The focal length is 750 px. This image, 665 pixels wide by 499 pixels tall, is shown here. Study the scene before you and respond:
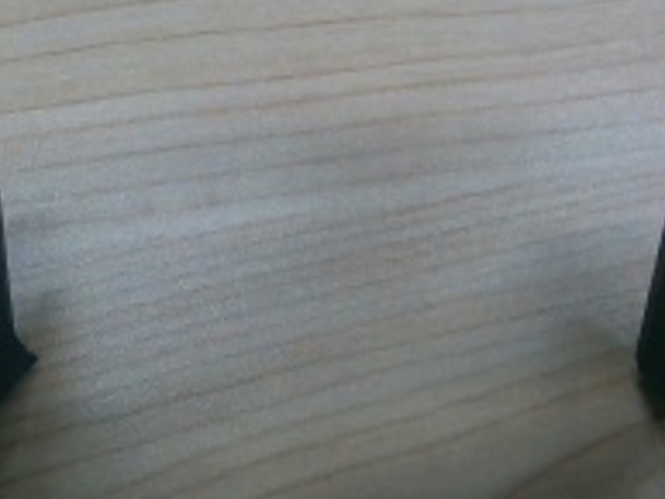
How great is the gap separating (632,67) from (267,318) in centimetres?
7.3

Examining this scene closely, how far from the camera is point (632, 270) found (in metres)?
0.111

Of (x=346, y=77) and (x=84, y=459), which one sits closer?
(x=84, y=459)

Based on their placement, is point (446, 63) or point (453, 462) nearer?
point (453, 462)

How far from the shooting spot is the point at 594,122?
0.120m

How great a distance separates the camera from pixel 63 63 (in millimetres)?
116

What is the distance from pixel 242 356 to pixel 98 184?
34 mm

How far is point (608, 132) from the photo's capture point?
0.120 m

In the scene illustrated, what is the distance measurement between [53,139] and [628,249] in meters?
0.087

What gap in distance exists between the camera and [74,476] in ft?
0.304

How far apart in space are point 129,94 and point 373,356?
56 mm

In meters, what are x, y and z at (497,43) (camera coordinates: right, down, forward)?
(0.027, -0.034, 0.125)

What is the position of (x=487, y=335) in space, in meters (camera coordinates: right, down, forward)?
(0.021, 0.012, 0.105)

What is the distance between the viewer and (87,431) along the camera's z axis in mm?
95

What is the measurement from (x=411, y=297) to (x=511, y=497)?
2.8 cm

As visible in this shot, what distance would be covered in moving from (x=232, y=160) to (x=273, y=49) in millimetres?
22

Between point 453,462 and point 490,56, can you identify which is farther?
point 490,56

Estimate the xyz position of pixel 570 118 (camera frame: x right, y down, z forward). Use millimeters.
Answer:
(37, -21, 120)

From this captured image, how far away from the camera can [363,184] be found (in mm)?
113

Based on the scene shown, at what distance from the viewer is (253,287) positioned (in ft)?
0.343

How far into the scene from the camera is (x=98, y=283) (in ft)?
0.337
